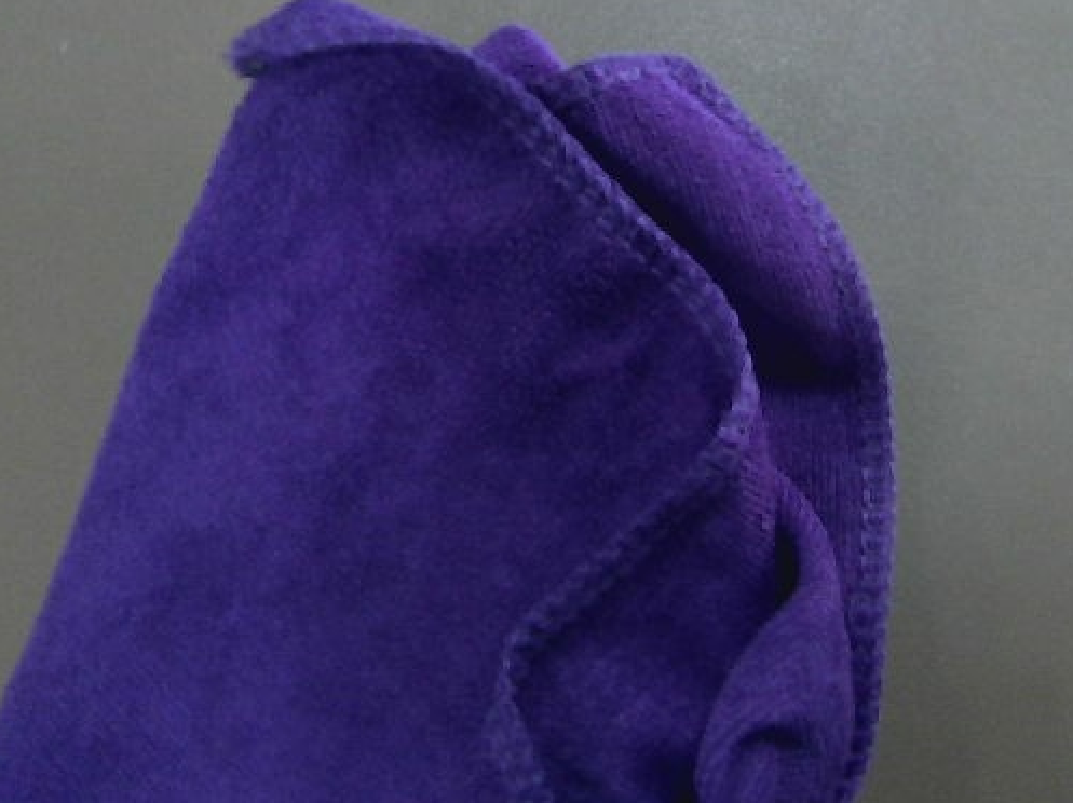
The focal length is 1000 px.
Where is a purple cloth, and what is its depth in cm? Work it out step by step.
Pixel: (482, 536)
Edge pixels: (109, 426), (888, 426)
Size in the image = 888 - 109 = 779 px
Real size ≈ 12.8 cm
Distance from the camera = focal length * real size / size in the image = 1000 * 12.8 / 779 = 16.4 cm
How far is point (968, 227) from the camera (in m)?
0.192
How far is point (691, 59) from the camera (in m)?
0.195
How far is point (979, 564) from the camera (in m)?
0.178
